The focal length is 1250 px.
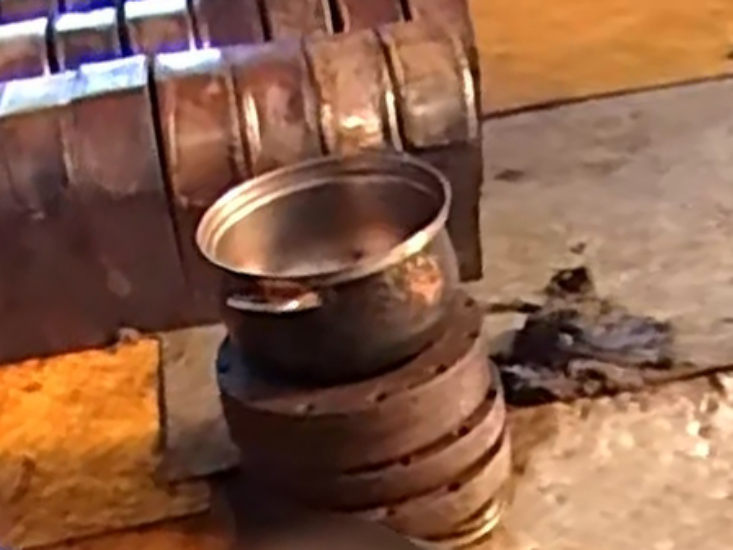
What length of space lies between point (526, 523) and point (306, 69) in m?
0.60

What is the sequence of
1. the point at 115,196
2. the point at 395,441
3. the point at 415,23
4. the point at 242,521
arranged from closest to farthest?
the point at 395,441
the point at 242,521
the point at 115,196
the point at 415,23

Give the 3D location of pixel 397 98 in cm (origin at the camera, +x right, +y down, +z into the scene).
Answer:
(3.6, -20.7, 146.9)

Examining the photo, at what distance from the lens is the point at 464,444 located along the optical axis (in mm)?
1051

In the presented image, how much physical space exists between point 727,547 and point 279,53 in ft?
2.56

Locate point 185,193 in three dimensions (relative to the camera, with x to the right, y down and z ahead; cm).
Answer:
(-20.3, -9.1, 139.3)

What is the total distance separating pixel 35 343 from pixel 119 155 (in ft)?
0.80

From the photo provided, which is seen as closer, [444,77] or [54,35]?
[444,77]

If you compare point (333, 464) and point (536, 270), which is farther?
point (536, 270)

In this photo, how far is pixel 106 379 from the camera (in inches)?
54.92

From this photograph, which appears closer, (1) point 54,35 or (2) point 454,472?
(2) point 454,472

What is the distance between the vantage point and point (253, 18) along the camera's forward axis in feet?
5.55

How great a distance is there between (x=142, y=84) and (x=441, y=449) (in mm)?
642

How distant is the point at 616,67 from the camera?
2.19 meters

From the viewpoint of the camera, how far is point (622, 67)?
2193 millimetres

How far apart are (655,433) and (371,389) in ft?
1.00

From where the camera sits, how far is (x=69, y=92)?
4.960ft

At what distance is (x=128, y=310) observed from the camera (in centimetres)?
143.1

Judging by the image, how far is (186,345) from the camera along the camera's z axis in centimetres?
142.1

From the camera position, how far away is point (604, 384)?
3.972 ft

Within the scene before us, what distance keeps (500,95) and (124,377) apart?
102.9 cm

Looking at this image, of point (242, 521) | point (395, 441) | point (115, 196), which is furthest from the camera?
point (115, 196)

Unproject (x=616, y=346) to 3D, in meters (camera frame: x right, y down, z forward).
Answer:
(0.248, 0.071, 1.249)
